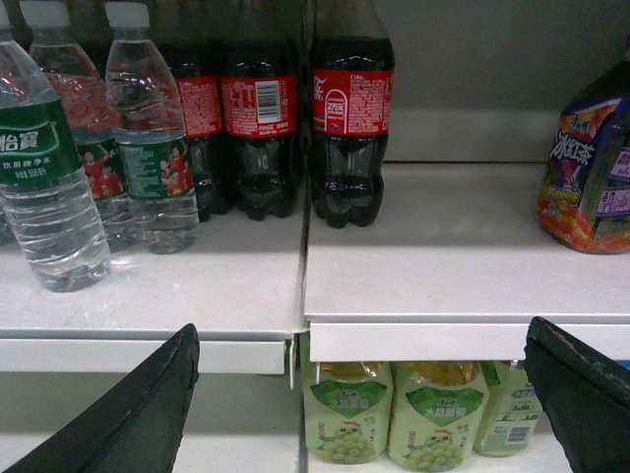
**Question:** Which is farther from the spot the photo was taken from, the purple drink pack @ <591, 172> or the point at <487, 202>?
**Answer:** the point at <487, 202>

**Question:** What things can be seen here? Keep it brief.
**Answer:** Water bottles, cola bottles, a purple drink pack, green grape drink packs, white shelves, gripper fingers

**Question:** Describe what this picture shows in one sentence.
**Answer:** Two dark gripper fingers reach toward white store shelves holding water bottles, dark soda bottles with red labels, a purple drink pack and some green drink packs with grapes on them.

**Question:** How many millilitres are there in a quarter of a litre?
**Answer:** There are 250 millilitres in a quarter of a litre.

